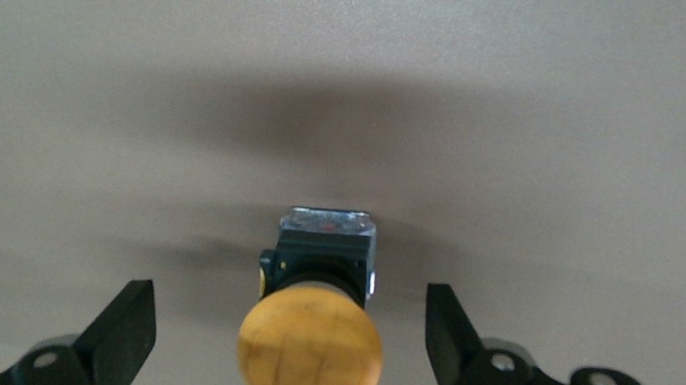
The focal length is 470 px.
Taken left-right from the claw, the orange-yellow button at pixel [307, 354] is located 0.6 cm right.
